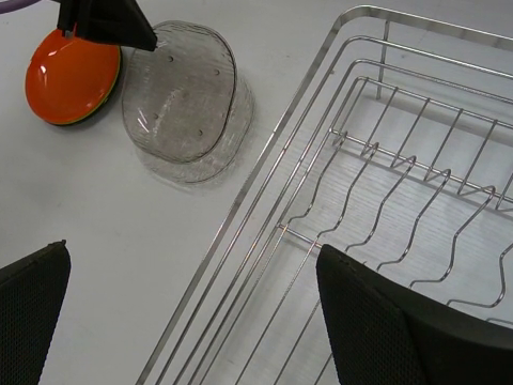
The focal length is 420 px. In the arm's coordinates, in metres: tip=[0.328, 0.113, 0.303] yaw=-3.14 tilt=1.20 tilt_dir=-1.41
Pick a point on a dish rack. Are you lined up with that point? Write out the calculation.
Dish rack: at (448, 155)
Going straight down, the gripper lands at: (311, 302)
Offset right in the image ≈ 0.136 m
Offset up in the image ≈ 0.134 m
Image right, in the arm's axes = (cos(yaw), sin(yaw)) = (cos(-3.14), sin(-3.14)) = (-1.000, -0.002)
Image up, in the arm's axes = (-sin(yaw), cos(yaw)) = (0.002, -1.000)
Move = offset right · image right + offset up · image up = 0.136 · (-1.000, -0.002) + 0.134 · (0.002, -1.000) = (-0.136, -0.134) m
Target = tip + move = (0.328, 0.113) + (-0.136, -0.134) = (0.192, -0.021) m
Length of the move = √((-0.136)² + (-0.134)²) = 0.191 m
Lined up (within 0.02 m)? 0.191 ≥ 0.02, so no
